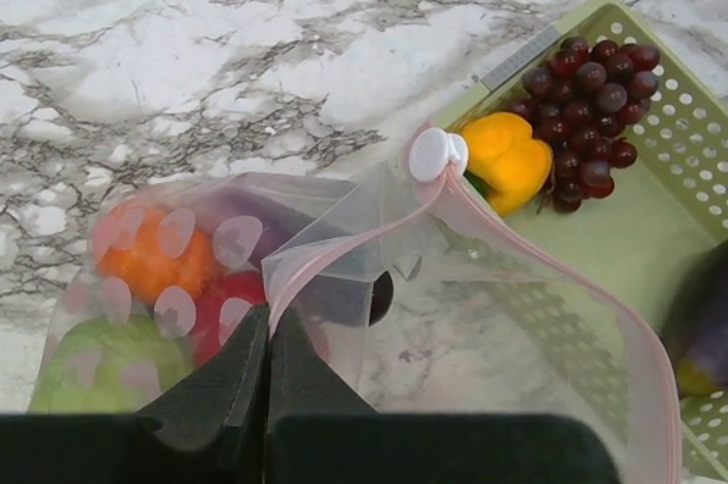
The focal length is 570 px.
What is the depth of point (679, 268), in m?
0.46
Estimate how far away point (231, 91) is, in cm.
43.8
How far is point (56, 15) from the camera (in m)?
0.43
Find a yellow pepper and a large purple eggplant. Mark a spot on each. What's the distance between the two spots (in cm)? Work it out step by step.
Yellow pepper: pixel (508, 160), depth ≈ 37.7 cm
Large purple eggplant: pixel (709, 327), depth ≈ 40.1 cm
Difference across the image ≈ 19.3 cm
Depth difference = 40.1 - 37.7 = 2.4 cm
Straight-line distance = sqrt(difference across the image^2 + depth difference^2) = sqrt(19.3^2 + 2.4^2) = 19.4 cm
